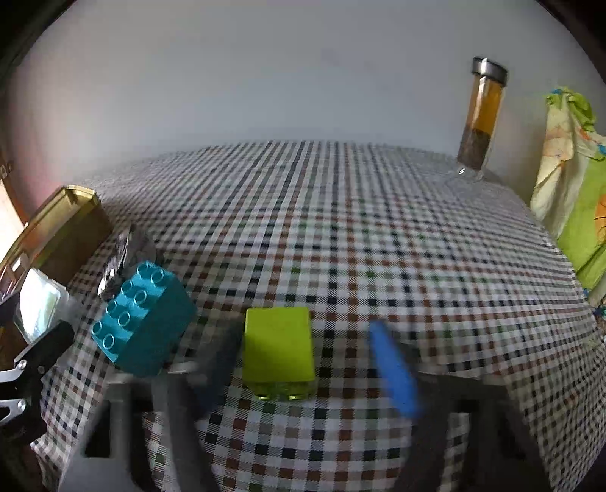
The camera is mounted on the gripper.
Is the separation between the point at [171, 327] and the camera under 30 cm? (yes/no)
Yes

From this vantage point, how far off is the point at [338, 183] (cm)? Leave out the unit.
25.2

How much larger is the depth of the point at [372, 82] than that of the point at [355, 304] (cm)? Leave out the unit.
13.0

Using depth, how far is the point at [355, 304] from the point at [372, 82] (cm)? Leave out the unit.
34.3

